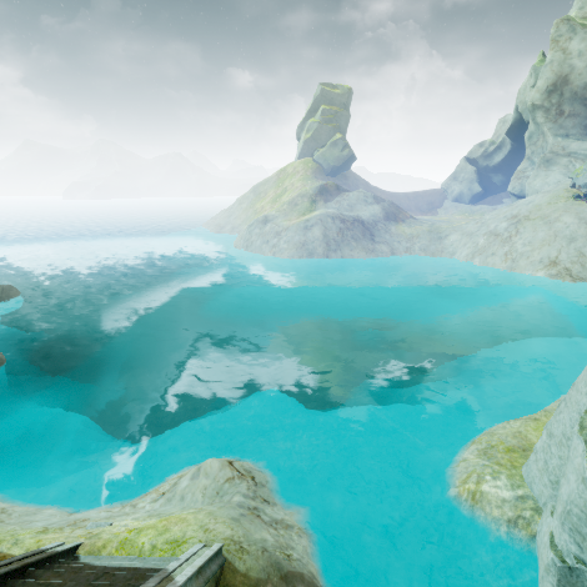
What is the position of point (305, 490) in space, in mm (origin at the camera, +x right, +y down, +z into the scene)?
(337, 5293, 11098)

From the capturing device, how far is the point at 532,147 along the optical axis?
49473 millimetres

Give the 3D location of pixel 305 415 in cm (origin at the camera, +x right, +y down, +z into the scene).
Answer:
(45, 444, 1492)

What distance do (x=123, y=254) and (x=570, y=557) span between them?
73.2 metres

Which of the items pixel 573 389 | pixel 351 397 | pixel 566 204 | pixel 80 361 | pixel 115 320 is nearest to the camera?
pixel 573 389

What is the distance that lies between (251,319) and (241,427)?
901 inches

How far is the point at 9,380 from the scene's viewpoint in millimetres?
21656

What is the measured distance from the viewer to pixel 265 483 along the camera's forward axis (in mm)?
10844

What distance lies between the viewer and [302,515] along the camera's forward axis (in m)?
10.0

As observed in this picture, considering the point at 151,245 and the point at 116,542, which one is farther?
the point at 151,245

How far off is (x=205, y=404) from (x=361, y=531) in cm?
1785

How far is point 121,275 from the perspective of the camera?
66396 mm

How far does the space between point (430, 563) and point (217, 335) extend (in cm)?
2929

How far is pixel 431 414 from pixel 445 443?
1.84 metres

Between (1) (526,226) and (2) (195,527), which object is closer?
(2) (195,527)

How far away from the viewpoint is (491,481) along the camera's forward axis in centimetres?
1023

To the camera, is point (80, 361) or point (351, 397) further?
point (80, 361)

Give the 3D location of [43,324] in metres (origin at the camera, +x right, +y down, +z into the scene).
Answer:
(-31.03, 3.66, 51.25)

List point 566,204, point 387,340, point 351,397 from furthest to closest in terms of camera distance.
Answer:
point 566,204
point 387,340
point 351,397

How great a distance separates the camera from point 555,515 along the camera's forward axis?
26.9 ft

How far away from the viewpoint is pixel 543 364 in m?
19.2

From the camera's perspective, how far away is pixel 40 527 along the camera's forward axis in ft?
28.7

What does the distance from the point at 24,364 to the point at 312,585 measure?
2528 centimetres
